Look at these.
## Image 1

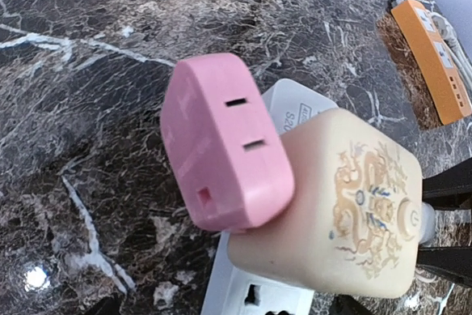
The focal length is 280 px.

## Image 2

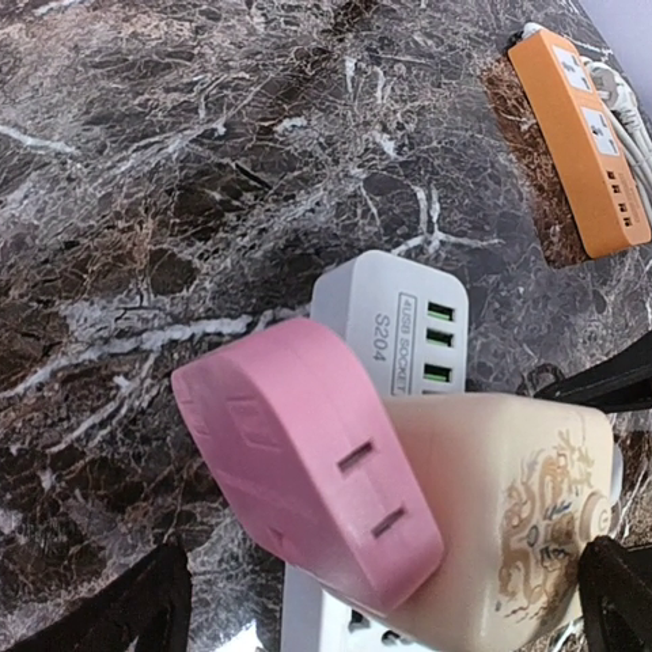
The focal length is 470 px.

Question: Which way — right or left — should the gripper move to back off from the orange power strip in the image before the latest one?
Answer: left

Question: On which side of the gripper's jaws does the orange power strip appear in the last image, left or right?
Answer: right

